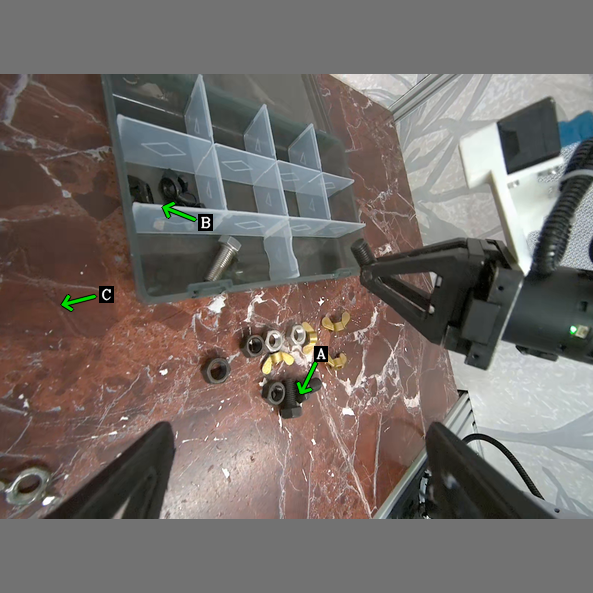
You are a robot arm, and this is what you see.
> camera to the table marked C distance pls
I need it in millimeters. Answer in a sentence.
The camera is 197 millimeters from the table marked C.
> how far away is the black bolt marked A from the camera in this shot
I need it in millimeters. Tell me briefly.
Depth: 299 millimeters.
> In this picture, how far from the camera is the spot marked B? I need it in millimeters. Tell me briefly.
Roughly 196 millimeters from the viewpoint.
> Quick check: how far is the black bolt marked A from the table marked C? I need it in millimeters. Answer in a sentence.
It comes to 235 millimeters.
